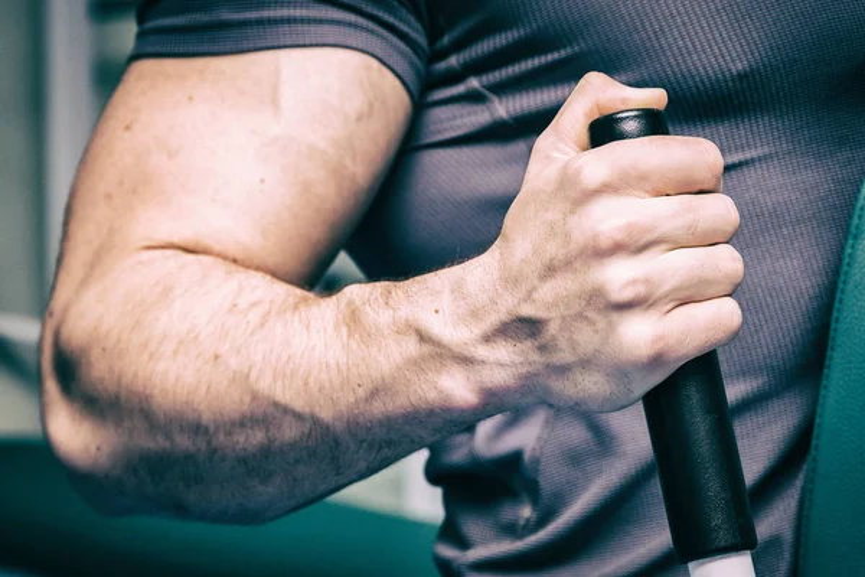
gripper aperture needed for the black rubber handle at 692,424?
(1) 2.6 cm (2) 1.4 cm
(1)

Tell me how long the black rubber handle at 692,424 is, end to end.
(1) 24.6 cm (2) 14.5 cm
(2)

